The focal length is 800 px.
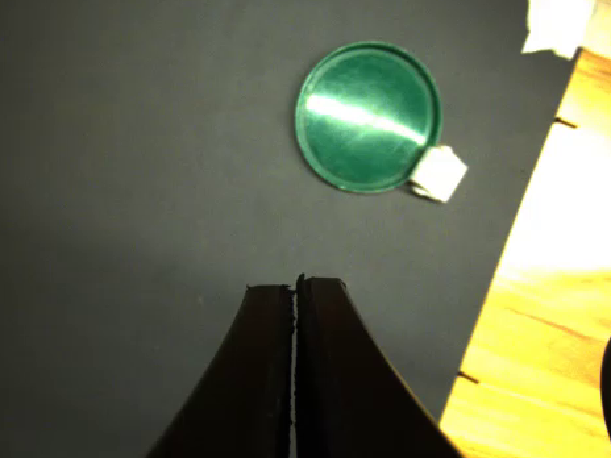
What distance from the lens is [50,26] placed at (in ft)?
1.24

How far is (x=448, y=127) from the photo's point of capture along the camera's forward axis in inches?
15.94

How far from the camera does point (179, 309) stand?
0.39 metres

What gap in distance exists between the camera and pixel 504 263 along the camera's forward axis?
1.350ft

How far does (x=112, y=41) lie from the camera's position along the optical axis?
381 mm

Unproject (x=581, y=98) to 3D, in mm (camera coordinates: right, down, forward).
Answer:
(141, -67, 414)

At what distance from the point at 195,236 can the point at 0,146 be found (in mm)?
100

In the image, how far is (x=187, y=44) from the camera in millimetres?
386

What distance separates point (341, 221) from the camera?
398 mm

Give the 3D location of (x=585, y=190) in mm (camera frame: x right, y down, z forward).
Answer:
(144, -20, 417)

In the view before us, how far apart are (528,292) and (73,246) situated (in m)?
0.23

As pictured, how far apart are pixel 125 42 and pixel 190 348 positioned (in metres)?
0.15

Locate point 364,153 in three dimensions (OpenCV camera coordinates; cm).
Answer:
(2.9, -3.8, 39.7)

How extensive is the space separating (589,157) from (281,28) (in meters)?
0.17

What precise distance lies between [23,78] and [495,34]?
233 mm

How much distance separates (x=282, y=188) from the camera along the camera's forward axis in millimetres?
394

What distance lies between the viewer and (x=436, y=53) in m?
0.40

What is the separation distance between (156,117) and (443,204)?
0.489 ft
